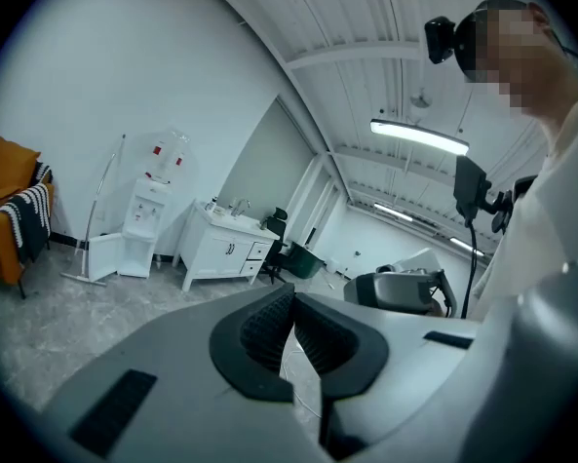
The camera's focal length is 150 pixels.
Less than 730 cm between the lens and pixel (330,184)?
Yep
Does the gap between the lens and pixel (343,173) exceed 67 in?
Yep
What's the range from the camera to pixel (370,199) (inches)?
That's 166.5 in.
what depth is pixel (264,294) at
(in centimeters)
Depth: 9.3 cm.
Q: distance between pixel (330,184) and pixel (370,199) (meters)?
roughly 1.511 m
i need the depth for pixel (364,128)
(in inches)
Around 76.1 in.
